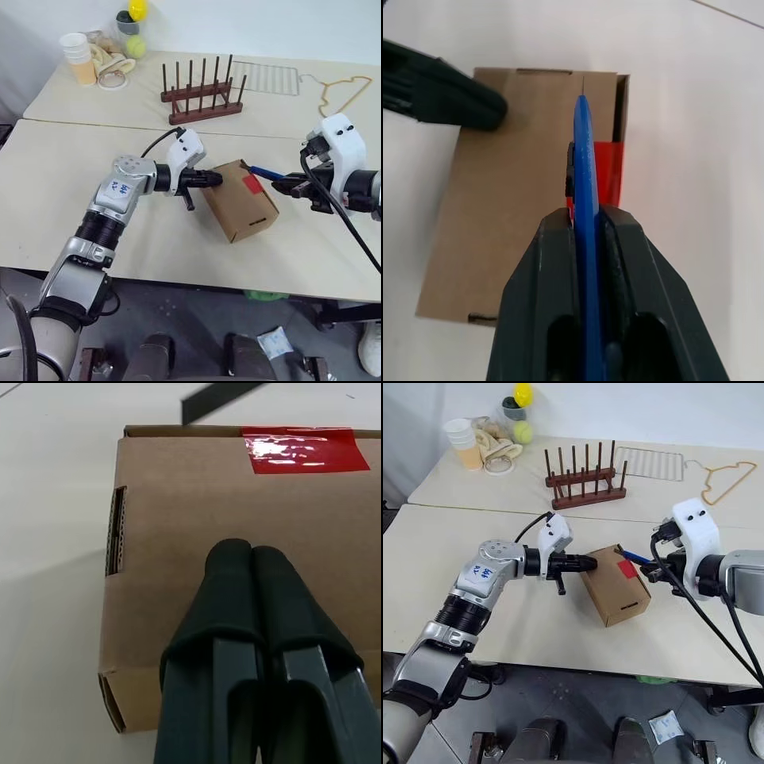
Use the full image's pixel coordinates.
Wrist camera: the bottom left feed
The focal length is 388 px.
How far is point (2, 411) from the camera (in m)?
0.260
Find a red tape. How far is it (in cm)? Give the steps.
Pixel: (302, 450)
Endpoints: (247, 450), (359, 450)
Span in the image = 359 - 247 = 112 px
Real span ≈ 4.4 cm
Distance = focal length * real span / span in the image = 388 * 4.4 / 112 = 15.2 cm
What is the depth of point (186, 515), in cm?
12.0
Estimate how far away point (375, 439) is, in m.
0.154
